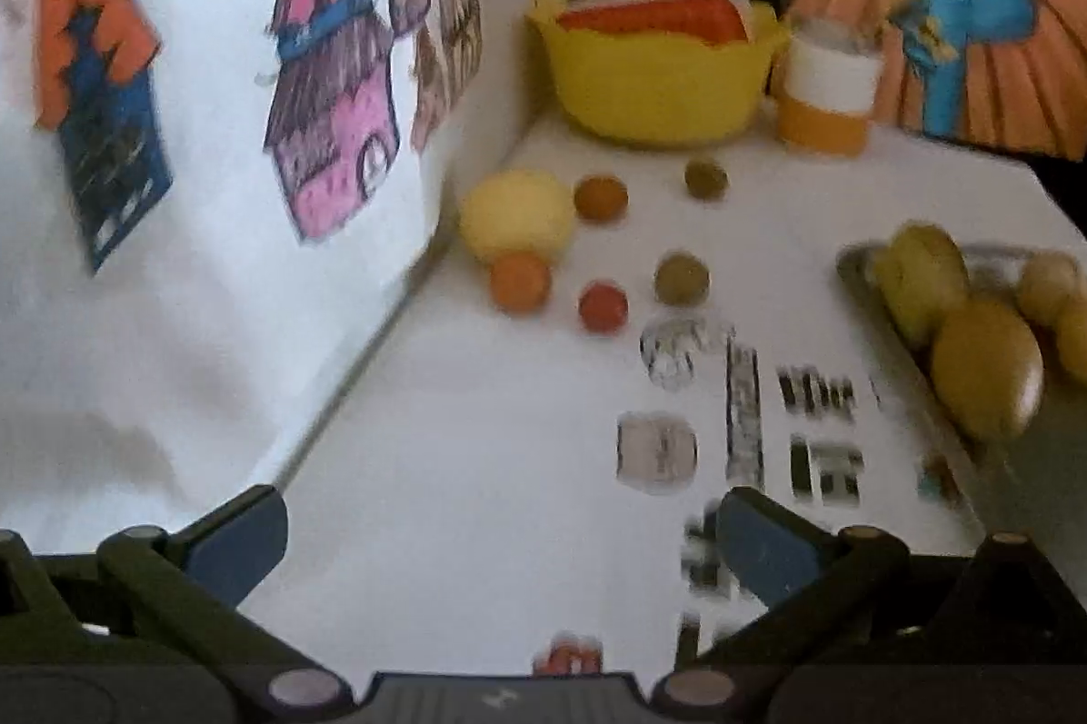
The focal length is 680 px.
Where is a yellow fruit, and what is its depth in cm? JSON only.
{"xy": [988, 372], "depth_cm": 23.1}
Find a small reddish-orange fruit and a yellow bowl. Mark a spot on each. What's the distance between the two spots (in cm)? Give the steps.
Small reddish-orange fruit: pixel (519, 274), depth ≈ 32.7 cm
Yellow bowl: pixel (655, 85), depth ≈ 44.2 cm
Offset in the image plane ≈ 17.4 cm
Depth offset = 44.2 - 32.7 = 11.5 cm
Total distance = sqrt(offset in the image plane^2 + depth offset^2) = sqrt(17.4^2 + 11.5^2) = 20.9 cm
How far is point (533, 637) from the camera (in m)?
0.20
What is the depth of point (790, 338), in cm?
31.5
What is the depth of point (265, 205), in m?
0.21
